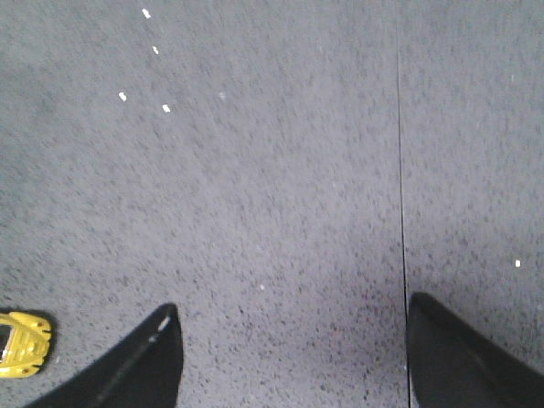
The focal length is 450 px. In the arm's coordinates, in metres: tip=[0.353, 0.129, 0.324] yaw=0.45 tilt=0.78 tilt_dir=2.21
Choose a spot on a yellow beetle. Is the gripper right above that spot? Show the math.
Yellow beetle: pixel (25, 333)
Going straight down, the gripper lands at: (359, 375)
Error right in the image ≈ -0.240 m
Error up in the image ≈ 0.035 m
Image right, in the arm's axes = (cos(yaw), sin(yaw)) = (cos(0.45), sin(0.45)) = (0.900, 0.435)
Image up, in the arm's axes = (-sin(yaw), cos(yaw)) = (-0.435, 0.900)
Move = error right × image right + error up × image up = -0.240 × (0.900, 0.435) + 0.035 × (-0.435, 0.900) = (-0.231, -0.073) m
New position = tip + move = (0.353, 0.129) + (-0.231, -0.073) = (0.122, 0.056) m
Length of the move = √((-0.231)² + (-0.073)²) = 0.242 m
Lined up (within 0.02 m)? 0.242 ≥ 0.02, so no
